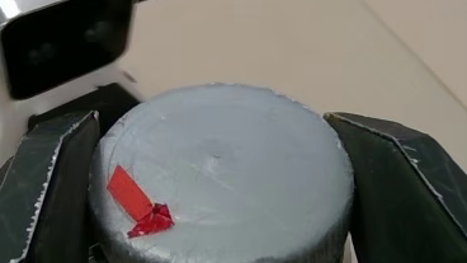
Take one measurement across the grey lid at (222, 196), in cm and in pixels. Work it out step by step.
Actual span ~ 4.4 cm
Endpoints: (90, 196), (350, 196)
Span in the image = 350 - 90 = 260 px
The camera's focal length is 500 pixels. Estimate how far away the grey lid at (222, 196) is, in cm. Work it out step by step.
Depth = focal length * actual span / span in the image = 500 * 4.4 / 260 = 8.5 cm
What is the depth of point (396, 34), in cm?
48.4
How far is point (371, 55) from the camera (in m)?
0.453
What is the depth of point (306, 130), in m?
0.095
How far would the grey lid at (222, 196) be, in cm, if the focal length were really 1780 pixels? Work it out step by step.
Depth = focal length * actual span / span in the image = 1780 * 4.4 / 260 = 30.1 cm
